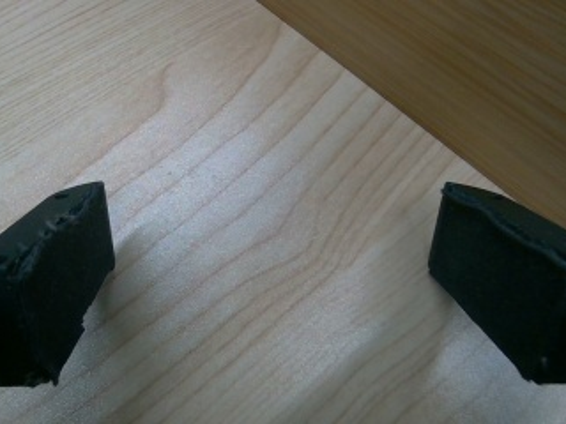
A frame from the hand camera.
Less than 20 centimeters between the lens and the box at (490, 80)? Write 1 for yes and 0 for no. 1
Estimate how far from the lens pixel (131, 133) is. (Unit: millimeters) 111
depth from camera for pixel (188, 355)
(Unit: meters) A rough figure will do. 0.09
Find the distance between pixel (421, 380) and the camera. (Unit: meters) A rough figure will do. 0.09
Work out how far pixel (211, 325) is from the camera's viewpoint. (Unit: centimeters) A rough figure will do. 9
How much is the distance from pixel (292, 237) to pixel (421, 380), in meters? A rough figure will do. 0.05
